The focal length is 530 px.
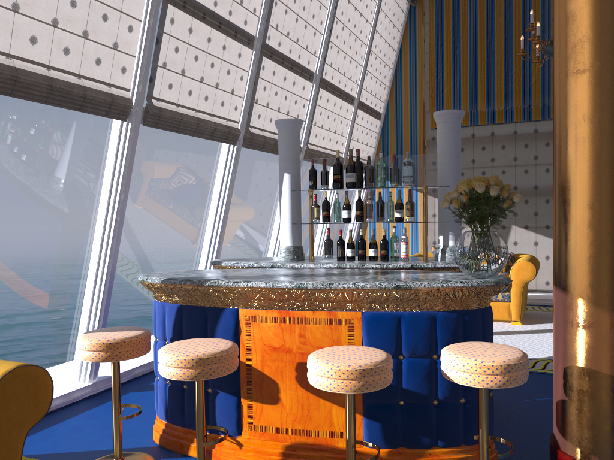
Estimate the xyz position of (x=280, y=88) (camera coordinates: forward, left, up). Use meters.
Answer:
(5.96, 0.42, 1.65)

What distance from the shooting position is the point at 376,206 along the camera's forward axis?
14.7 feet

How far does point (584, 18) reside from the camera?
2.59 metres

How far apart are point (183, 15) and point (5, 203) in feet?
67.1

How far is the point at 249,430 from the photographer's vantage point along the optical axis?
3.03 meters

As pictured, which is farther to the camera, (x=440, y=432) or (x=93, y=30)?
(x=93, y=30)

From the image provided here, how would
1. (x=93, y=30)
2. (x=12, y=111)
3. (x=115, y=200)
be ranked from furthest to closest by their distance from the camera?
(x=12, y=111)
(x=115, y=200)
(x=93, y=30)

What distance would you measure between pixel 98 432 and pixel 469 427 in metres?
2.41

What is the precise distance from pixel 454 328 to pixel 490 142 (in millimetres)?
6631

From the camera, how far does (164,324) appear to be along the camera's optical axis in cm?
327

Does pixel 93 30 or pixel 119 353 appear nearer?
pixel 119 353

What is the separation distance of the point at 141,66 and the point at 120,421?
2.52 meters

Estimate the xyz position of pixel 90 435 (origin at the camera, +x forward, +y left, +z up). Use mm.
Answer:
(3499, 1497, -1318)

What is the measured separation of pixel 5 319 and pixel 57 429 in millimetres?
21229

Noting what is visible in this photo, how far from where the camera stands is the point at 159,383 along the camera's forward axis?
3.33 meters

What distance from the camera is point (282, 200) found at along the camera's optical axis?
4.27 meters

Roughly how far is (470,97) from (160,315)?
23.0 ft

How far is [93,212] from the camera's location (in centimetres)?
2363

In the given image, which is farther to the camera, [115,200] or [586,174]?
[115,200]

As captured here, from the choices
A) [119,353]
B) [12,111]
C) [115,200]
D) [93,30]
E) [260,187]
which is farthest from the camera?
[260,187]

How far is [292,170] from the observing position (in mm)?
4236

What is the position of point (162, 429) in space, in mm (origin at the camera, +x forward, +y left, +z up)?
(3310, 972, -1205)

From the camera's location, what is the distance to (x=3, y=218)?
21.2 metres
